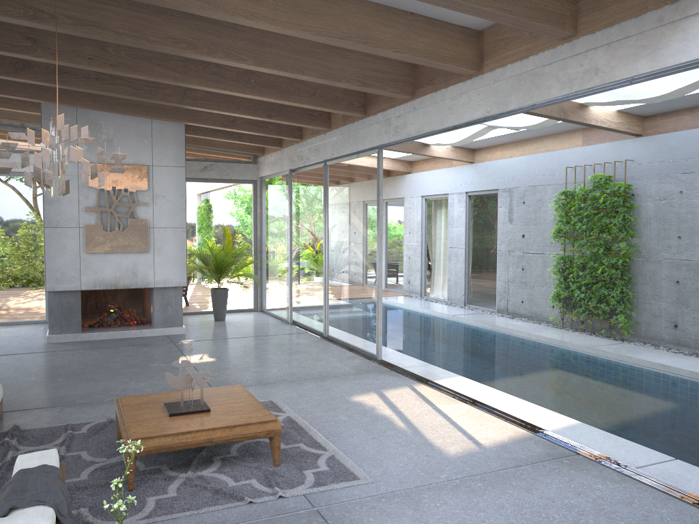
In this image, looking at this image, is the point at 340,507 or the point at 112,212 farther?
the point at 112,212

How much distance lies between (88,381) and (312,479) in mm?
3779

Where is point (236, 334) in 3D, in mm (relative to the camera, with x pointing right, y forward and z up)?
(-1815, 9724, -1168)

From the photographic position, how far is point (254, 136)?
416 inches

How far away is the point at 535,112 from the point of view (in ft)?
26.9

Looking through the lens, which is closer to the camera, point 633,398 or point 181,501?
point 181,501

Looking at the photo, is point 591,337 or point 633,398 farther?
point 591,337

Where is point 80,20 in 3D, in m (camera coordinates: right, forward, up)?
(-2.31, 5.21, 2.08)

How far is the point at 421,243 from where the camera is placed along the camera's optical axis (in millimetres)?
14772

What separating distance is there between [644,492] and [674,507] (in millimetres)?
235

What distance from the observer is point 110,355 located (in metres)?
8.14

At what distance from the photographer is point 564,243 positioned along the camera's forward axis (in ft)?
33.7

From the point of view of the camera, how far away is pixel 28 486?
109 inches

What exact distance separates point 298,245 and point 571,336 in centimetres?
475

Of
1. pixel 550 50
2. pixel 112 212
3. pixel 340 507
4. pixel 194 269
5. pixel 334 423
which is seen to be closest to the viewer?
pixel 340 507

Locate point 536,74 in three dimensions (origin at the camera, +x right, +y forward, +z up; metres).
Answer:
(1.51, 4.88, 1.51)

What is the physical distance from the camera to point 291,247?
10.7m

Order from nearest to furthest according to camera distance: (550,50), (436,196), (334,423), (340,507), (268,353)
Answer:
(340,507), (550,50), (334,423), (268,353), (436,196)

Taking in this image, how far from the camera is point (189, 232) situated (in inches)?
466

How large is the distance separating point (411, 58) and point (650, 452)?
12.3 feet

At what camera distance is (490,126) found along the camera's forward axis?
10393 millimetres

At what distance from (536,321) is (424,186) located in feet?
15.7

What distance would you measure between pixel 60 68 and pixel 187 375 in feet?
15.5
